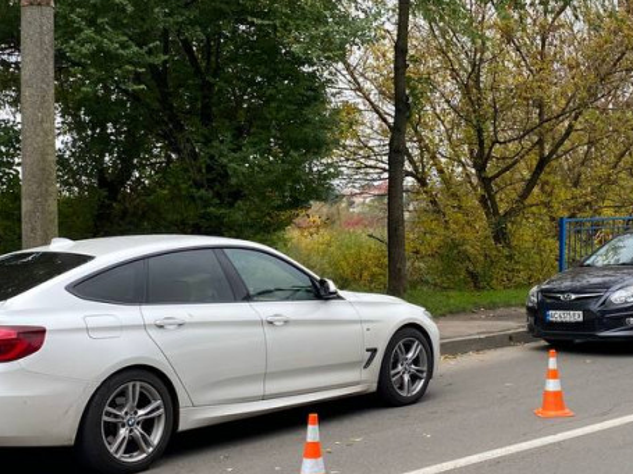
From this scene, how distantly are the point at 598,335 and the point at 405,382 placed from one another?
3573mm

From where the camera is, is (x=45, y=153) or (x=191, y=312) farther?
(x=45, y=153)

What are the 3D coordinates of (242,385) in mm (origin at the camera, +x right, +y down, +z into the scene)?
(-511, 1056, 7991)

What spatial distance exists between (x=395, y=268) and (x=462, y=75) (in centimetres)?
559

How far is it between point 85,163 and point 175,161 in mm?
1203

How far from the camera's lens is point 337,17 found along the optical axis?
13.7 meters

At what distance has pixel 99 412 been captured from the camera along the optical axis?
23.3 ft

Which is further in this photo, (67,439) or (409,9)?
(409,9)

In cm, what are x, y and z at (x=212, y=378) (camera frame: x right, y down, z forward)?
(-70, 98, 778)

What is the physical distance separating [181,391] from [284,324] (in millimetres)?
1060

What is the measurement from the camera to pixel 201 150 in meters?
14.3

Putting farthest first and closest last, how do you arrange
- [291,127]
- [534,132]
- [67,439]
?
[534,132]
[291,127]
[67,439]

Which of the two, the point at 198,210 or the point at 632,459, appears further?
the point at 198,210

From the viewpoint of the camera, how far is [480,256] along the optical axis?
849 inches

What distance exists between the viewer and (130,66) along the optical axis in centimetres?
1278

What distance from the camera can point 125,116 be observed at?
48.1ft

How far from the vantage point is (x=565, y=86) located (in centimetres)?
2074

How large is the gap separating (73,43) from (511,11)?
8.24 metres

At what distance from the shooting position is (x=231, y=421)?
8382mm

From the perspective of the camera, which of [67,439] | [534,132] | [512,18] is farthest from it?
[534,132]

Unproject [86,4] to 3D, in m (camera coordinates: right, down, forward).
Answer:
(-2.51, -2.58, 12.73)

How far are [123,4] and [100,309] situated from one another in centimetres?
605

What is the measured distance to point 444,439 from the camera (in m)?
7.99
